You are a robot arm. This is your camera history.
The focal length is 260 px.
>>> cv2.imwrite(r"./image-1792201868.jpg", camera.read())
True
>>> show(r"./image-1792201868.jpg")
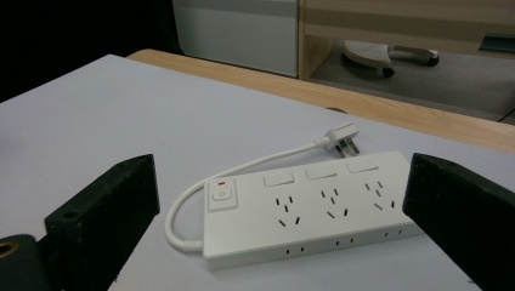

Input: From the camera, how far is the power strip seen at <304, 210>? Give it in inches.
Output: 9.4
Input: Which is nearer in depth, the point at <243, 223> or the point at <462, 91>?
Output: point at <243, 223>
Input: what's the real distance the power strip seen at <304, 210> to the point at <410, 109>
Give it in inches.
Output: 11.2
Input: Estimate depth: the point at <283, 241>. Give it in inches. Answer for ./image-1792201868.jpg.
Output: 8.6
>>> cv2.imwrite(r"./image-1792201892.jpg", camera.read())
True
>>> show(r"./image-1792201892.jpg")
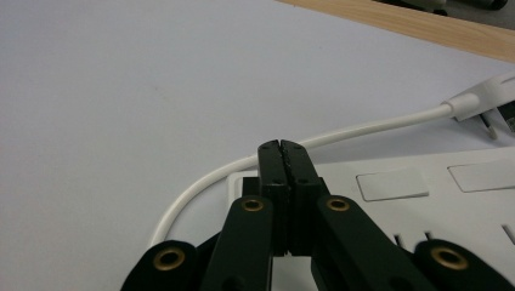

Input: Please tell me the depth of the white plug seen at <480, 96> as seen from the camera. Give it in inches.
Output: 5.9
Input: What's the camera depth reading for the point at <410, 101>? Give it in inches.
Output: 7.3
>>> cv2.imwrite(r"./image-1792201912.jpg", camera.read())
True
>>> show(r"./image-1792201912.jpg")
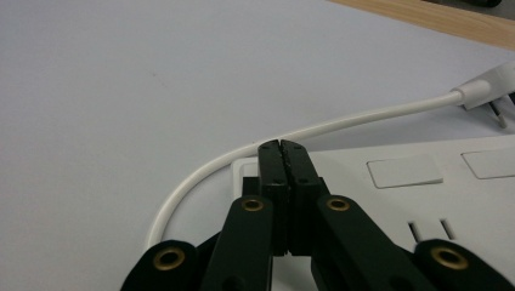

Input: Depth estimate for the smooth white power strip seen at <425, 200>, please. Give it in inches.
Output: 4.2
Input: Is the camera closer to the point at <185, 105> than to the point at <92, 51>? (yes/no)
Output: Yes.
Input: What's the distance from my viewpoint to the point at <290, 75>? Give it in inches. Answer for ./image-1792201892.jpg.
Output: 8.4
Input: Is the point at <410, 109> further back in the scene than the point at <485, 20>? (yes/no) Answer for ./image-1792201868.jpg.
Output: No.
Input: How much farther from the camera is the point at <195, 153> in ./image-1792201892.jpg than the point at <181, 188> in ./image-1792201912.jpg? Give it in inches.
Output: 1.3
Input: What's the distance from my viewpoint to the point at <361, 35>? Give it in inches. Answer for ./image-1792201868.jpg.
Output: 51.6
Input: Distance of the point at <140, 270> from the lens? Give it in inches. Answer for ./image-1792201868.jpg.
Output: 9.2
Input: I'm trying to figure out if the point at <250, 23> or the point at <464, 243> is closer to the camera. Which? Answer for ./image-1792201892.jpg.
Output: point at <464, 243>
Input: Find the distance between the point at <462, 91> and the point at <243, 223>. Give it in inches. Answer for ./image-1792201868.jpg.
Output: 69.3
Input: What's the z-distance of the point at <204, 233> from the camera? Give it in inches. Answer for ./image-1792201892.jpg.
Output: 5.4
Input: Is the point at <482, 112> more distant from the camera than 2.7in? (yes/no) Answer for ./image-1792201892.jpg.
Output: Yes.
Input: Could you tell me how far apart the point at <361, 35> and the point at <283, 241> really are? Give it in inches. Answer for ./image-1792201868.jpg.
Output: 53.4
